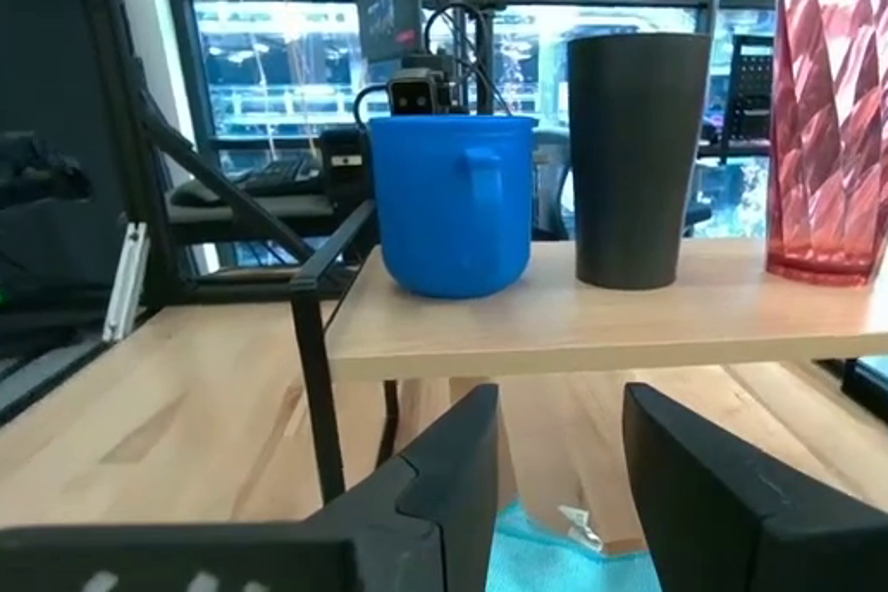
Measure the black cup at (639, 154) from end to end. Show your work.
Real size ≈ 12.8 cm
Opposite edges: (639, 35), (639, 288)
Apparent size = 288 - 35 = 253 px
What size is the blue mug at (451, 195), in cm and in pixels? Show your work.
Real size ≈ 9.0 cm
Opposite edges: (451, 116), (451, 298)
Apparent size = 298 - 116 = 182 px
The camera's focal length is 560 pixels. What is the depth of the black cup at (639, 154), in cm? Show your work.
Distance = focal length · real size / apparent size = 560 · 12.8 / 253 = 28.3 cm
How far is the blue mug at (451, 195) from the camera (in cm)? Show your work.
Distance = focal length · real size / apparent size = 560 · 9.0 / 182 = 27.7 cm
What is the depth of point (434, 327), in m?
0.261
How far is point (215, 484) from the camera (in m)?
0.385
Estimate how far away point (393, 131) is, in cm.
26.0
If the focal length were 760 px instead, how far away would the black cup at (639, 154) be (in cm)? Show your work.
Distance = focal length · real size / apparent size = 760 · 12.8 / 253 = 38.5 cm
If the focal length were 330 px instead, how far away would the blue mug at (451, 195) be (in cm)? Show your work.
Distance = focal length · real size / apparent size = 330 · 9.0 / 182 = 16.3 cm
